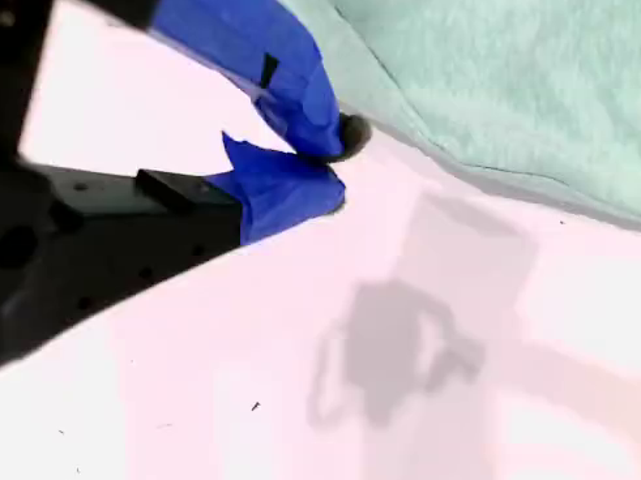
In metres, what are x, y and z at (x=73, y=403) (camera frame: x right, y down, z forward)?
(-0.140, 0.093, 0.307)

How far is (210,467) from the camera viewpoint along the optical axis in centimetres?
25.2

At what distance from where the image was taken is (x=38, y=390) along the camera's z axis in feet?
1.071

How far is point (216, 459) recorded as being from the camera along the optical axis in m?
0.249

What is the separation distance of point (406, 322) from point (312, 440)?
0.069m

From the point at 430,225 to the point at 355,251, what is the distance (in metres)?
0.034

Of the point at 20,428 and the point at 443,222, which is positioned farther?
the point at 20,428

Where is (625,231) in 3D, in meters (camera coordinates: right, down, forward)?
(0.084, -0.002, 0.135)

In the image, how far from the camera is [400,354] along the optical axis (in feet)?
0.606

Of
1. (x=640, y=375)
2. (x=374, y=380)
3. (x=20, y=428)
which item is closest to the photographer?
(x=640, y=375)

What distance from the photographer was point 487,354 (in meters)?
0.163

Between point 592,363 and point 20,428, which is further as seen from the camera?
point 20,428

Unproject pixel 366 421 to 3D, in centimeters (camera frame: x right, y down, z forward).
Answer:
(1.7, 6.8, 19.5)

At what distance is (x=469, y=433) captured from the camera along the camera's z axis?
0.550 ft

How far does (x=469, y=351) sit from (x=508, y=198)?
0.052 meters

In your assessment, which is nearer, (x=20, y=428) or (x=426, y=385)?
(x=426, y=385)

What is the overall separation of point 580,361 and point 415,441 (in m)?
0.066

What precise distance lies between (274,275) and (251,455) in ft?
0.272

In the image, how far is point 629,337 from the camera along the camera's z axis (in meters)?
0.135

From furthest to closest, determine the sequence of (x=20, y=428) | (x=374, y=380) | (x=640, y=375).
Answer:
(x=20, y=428)
(x=374, y=380)
(x=640, y=375)

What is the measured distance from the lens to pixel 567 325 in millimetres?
146

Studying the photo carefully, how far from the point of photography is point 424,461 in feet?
0.586

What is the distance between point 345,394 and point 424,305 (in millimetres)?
51
